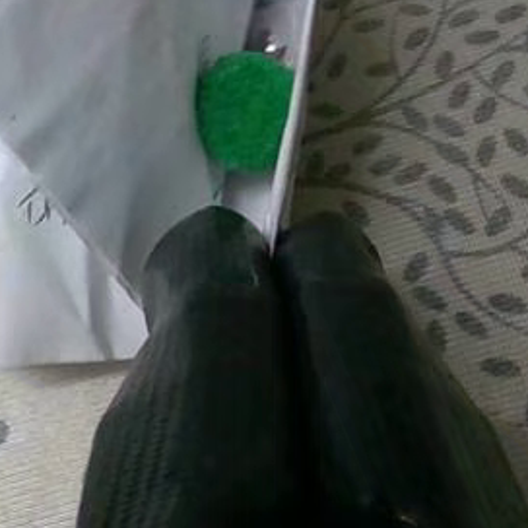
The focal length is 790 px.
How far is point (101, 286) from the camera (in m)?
0.13
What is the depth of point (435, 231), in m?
0.12
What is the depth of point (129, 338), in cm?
12.9
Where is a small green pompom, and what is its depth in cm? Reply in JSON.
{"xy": [245, 109], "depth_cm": 12.7}
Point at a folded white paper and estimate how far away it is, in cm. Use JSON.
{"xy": [84, 84], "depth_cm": 11.3}
